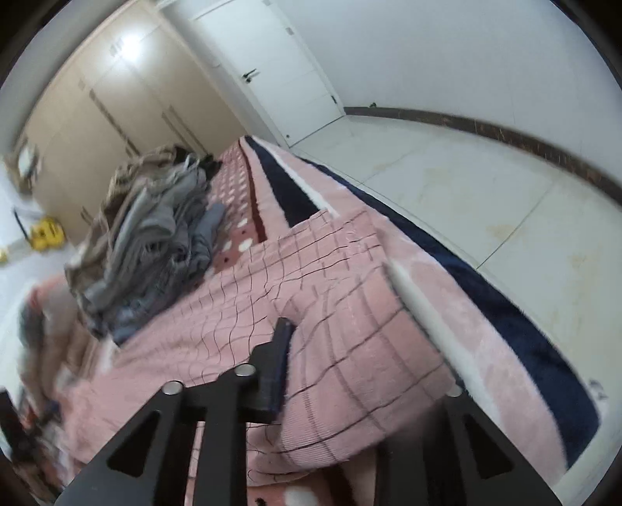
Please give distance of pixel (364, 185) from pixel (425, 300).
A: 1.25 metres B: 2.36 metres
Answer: A
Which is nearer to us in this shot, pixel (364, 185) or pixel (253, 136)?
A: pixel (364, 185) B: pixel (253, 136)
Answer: B
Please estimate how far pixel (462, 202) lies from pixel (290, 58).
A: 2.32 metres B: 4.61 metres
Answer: A
